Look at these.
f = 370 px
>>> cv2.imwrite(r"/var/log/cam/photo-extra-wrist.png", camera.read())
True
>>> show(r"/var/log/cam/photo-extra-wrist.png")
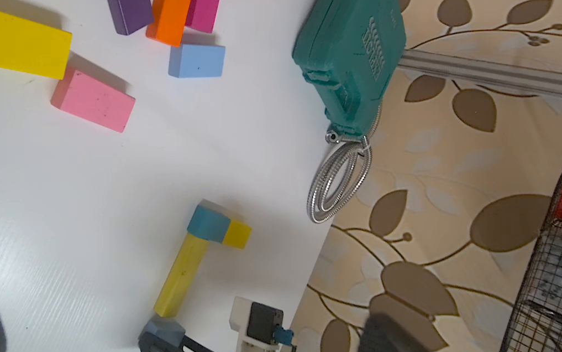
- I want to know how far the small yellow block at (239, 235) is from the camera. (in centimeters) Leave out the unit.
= 49
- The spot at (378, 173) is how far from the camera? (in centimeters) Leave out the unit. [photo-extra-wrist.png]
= 91
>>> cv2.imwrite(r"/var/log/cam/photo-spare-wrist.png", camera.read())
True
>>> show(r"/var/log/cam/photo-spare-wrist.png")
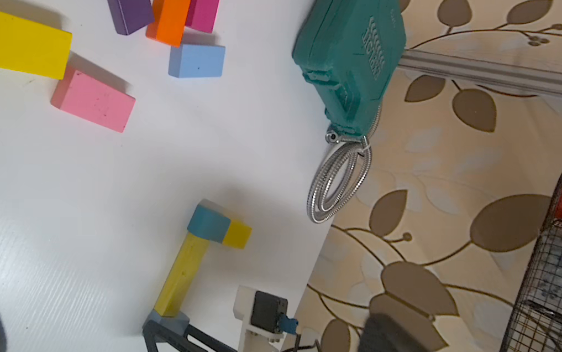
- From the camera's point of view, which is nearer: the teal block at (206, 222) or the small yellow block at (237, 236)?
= teal block
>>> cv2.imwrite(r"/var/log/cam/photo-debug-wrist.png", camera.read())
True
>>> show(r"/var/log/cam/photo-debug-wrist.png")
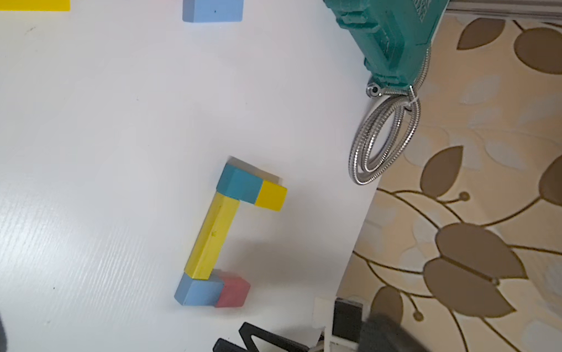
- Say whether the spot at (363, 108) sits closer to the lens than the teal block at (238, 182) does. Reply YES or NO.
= NO
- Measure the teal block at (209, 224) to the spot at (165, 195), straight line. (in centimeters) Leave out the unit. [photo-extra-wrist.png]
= 8
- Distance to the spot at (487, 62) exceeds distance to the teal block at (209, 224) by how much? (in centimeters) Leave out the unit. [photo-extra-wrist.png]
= 43
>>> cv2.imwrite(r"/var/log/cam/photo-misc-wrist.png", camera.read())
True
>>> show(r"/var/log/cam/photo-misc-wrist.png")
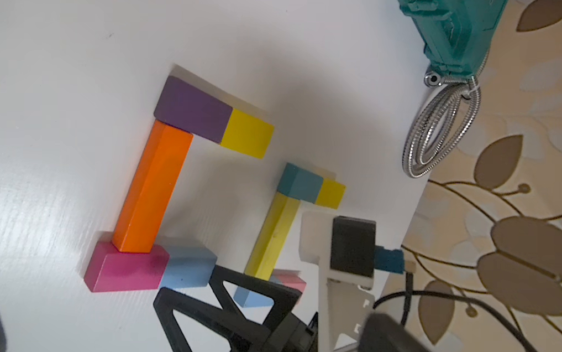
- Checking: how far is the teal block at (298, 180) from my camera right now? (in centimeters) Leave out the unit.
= 40
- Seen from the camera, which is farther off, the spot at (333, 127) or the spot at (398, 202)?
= spot at (398, 202)
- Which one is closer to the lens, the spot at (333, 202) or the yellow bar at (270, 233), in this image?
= yellow bar at (270, 233)
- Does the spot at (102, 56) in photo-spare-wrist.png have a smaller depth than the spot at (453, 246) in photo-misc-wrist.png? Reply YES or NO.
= YES
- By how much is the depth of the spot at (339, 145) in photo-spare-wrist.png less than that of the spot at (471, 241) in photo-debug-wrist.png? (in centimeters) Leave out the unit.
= 11
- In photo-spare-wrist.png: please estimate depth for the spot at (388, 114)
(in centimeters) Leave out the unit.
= 93
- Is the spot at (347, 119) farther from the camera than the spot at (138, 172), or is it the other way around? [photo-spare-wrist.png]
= spot at (347, 119)
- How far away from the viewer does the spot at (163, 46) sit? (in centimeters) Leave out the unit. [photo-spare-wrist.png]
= 29
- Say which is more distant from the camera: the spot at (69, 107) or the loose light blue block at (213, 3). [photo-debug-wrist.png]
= loose light blue block at (213, 3)
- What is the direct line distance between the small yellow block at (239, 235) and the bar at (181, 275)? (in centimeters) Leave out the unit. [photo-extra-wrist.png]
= 10
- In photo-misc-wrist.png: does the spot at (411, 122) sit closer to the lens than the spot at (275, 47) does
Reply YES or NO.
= NO
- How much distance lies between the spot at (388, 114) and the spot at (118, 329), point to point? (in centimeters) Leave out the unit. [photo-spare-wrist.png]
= 75
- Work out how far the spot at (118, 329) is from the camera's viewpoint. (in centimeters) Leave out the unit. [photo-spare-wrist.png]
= 37
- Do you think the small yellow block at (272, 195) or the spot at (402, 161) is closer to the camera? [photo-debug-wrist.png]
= small yellow block at (272, 195)
